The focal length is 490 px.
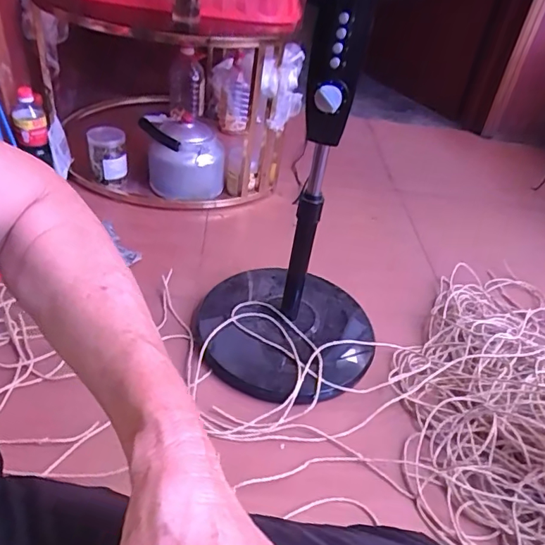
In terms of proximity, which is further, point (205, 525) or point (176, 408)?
point (176, 408)

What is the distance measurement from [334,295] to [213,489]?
0.880 m

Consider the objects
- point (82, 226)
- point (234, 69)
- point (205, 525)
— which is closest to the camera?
point (205, 525)

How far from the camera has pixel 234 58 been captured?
57.74 inches

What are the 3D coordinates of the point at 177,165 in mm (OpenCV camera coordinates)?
(-246, -275, 1272)

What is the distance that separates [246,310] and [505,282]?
648 mm

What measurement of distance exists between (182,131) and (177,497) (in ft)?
3.894

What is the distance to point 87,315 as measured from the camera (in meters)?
0.268

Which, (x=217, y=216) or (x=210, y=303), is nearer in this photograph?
(x=210, y=303)

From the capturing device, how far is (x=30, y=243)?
0.942 feet

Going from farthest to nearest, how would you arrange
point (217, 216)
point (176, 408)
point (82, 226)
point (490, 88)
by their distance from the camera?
point (490, 88), point (217, 216), point (82, 226), point (176, 408)

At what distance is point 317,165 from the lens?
2.723ft

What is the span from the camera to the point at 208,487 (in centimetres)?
21.8

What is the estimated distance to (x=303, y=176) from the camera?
154.8cm

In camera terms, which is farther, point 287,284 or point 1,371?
point 287,284

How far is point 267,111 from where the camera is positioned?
124.9 centimetres

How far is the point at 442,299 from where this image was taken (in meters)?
1.140

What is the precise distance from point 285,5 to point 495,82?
1.057m

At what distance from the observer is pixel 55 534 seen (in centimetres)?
31.2

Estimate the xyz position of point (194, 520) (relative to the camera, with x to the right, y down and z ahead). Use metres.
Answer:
(-0.032, 0.103, 0.204)

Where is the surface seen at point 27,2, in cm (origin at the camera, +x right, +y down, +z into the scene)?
(-55.5, -61.1, 111.7)

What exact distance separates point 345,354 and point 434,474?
28.6 centimetres

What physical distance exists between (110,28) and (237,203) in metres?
0.514
